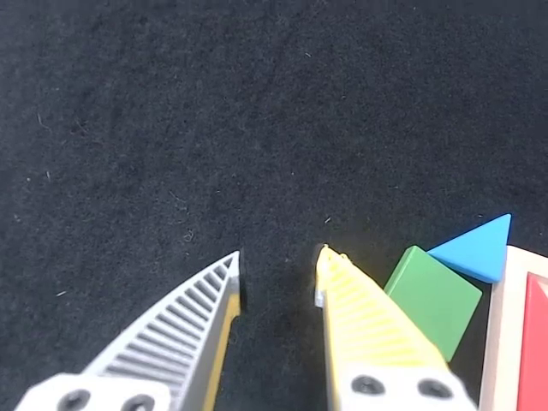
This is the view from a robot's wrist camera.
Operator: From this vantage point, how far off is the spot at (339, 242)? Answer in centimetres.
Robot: The spot at (339, 242) sits about 17.6 cm away.
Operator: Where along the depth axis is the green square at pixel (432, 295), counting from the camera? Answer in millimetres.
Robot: It's about 162 mm away.
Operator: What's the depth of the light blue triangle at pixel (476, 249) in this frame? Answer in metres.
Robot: About 0.176 m.
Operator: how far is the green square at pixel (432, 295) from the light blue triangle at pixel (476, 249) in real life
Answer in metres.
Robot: About 0.034 m, straight-line.
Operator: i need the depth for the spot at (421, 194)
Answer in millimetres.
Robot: Around 188 mm.
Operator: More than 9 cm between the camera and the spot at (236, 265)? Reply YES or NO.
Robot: YES
